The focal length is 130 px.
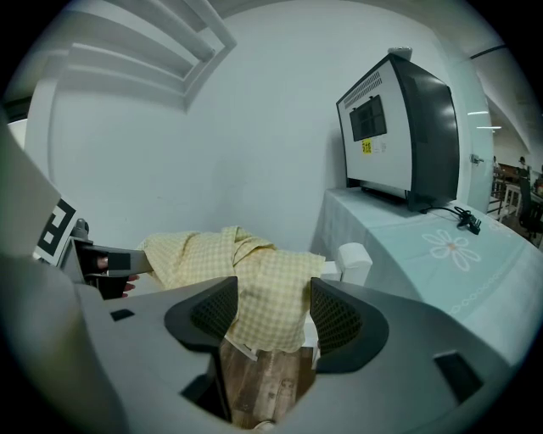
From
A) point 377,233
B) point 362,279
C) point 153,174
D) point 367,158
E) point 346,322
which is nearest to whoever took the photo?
point 346,322

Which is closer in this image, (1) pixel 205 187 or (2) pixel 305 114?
(2) pixel 305 114

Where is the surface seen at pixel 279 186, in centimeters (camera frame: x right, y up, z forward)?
(6.3, 20.4, 84.5)

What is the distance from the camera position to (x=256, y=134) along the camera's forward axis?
0.745 metres

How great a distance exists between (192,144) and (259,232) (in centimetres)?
90.0

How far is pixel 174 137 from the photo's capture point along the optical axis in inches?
27.50

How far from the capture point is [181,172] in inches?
30.50

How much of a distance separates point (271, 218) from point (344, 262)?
840mm

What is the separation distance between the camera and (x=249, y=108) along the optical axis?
0.687 metres

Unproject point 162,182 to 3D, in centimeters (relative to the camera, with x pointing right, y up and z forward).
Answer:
(-66.0, 20.7, 63.5)

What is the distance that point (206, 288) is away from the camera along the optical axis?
65 mm

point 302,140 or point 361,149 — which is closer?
point 361,149

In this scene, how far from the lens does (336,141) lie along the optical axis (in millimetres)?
666

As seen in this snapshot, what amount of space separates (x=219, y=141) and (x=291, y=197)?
0.659 m

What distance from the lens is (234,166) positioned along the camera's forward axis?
33.74 inches

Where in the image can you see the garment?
[270,292]

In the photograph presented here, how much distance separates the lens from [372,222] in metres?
0.306

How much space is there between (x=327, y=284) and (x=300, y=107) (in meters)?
0.914
